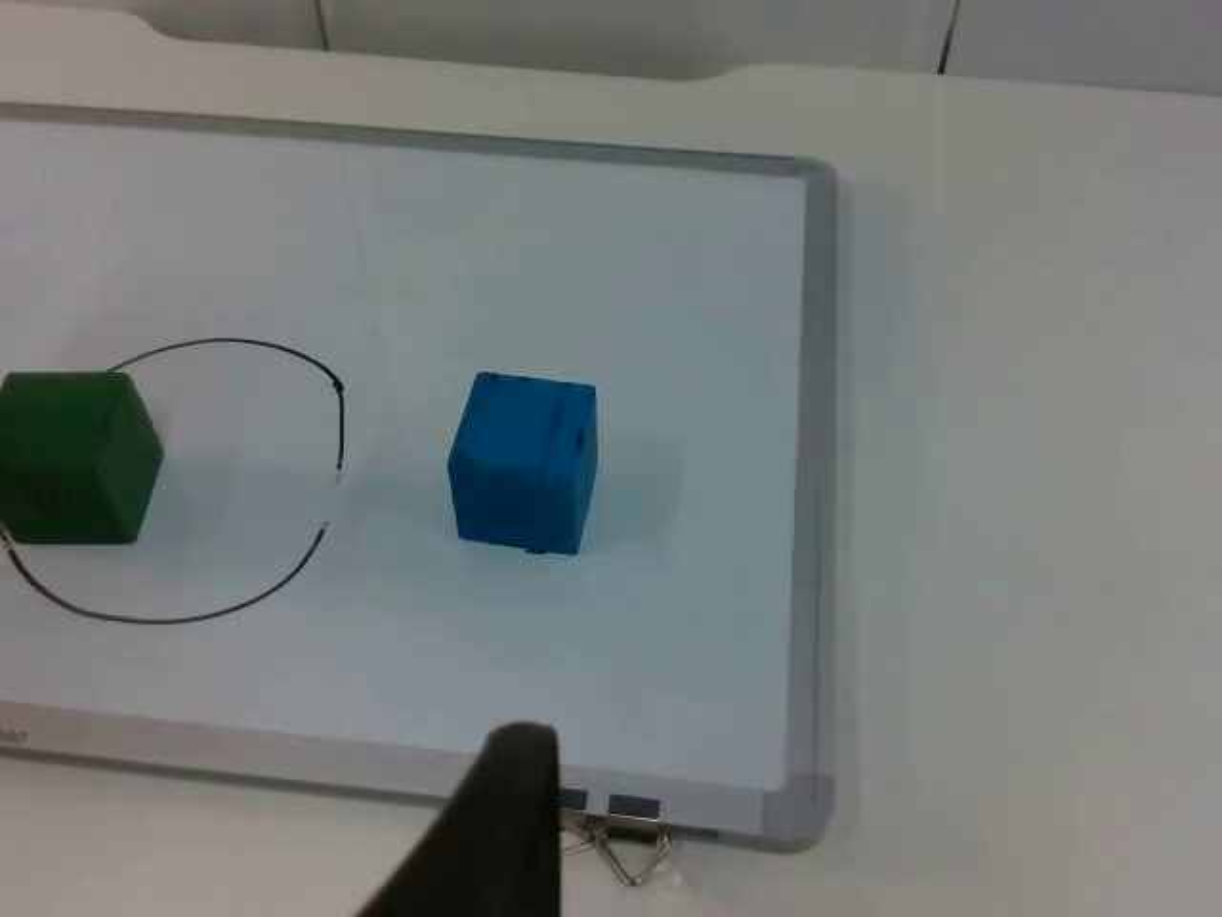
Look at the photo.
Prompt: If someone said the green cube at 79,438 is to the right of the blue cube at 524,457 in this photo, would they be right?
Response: no

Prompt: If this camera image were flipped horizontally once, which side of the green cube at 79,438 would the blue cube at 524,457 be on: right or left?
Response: left

